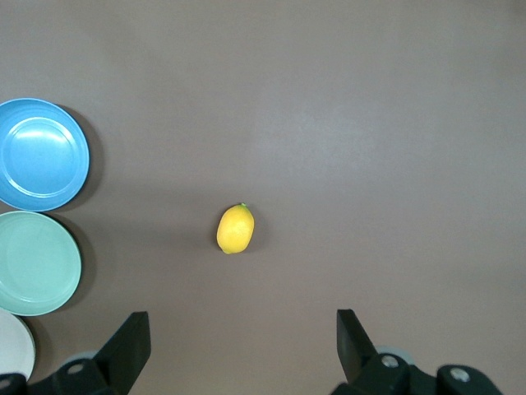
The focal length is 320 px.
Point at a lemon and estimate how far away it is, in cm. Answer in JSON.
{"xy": [236, 224], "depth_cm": 54.4}
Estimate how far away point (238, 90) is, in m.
0.573
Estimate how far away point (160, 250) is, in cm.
60.5
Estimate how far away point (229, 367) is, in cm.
63.1
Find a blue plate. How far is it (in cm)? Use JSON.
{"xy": [44, 152], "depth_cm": 57.4}
